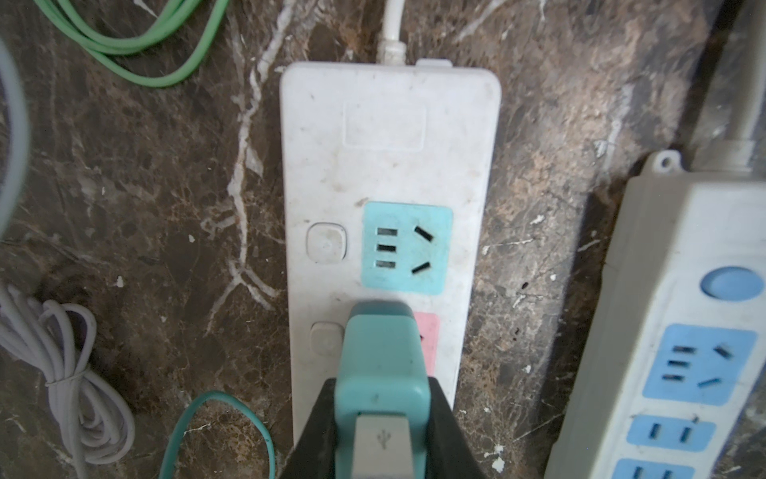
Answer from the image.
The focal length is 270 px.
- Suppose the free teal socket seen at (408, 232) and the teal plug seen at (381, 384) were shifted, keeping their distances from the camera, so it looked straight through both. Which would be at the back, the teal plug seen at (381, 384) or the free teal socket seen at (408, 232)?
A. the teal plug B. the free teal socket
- B.
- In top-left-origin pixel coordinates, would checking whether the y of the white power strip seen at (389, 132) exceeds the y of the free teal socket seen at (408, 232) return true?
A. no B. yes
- A.
